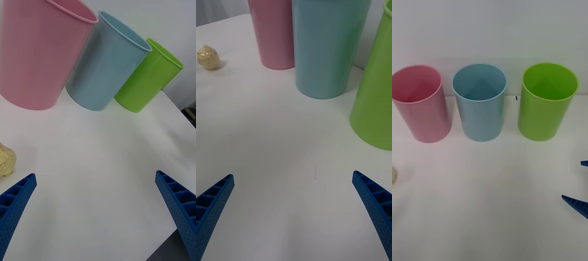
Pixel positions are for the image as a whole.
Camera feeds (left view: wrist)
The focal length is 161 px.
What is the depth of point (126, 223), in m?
0.31
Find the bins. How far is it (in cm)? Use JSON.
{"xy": [108, 61], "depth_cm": 39.1}
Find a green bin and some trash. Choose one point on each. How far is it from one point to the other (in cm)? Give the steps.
Green bin: at (147, 79), depth ≈ 53.5 cm
Trash: at (6, 161), depth ≈ 21.9 cm
Gap across the image ≈ 36.3 cm
Depth gap = 53.5 - 21.9 = 31.6 cm
Distance = sqrt(gap across the image^2 + depth gap^2) = sqrt(36.3^2 + 31.6^2) = 48.1 cm
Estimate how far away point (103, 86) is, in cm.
44.1
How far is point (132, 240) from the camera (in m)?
0.30
